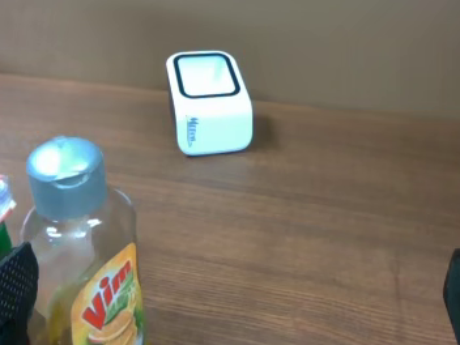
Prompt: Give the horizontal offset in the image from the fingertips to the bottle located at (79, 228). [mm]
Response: Left by 72 mm.

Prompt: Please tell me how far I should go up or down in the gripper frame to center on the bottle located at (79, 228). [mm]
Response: Down by 52 mm.

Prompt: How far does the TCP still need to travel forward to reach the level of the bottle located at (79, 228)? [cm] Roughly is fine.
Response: 8 cm.

